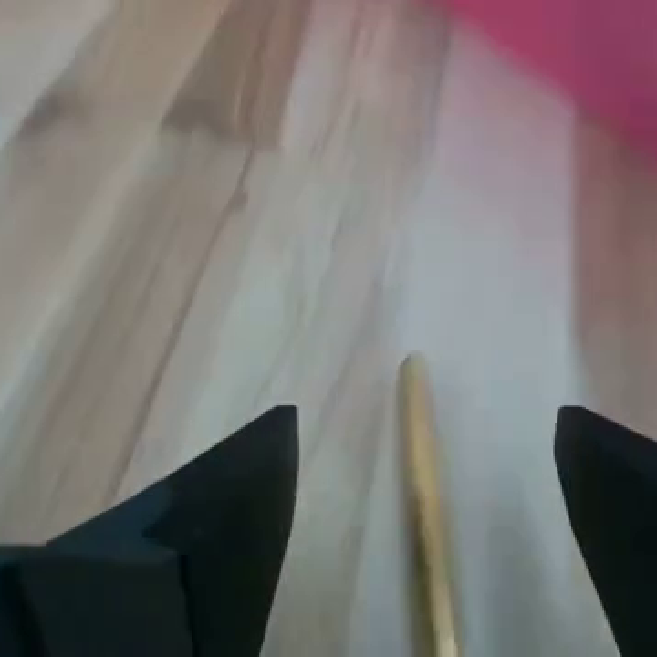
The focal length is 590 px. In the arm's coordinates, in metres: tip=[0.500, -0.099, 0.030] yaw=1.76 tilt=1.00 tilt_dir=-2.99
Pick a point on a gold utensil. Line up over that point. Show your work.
Gold utensil: at (424, 511)
Spot straight below the gripper: (416, 487)
Gap right in the image ≈ 0.002 m
Gap up in the image ≈ -0.005 m
Image right, in the arm's axes = (cos(yaw), sin(yaw)) = (cos(1.76), sin(1.76)) = (-0.188, 0.982)
Image up, in the arm's axes = (-sin(yaw), cos(yaw)) = (-0.982, -0.188)
Move = gap right × image right + gap up × image up = 0.002 × (-0.188, 0.982) + (-0.005) × (-0.982, -0.188) = (0.005, 0.003) m
Goal = tip + move = (0.500, -0.099) + (0.005, 0.003) = (0.505, -0.096) m
Length of the move = √(0.005² + 0.003²) = 0.006 m
Lined up to begin with (within 0.02 m)? 0.006 < 0.02, so yes
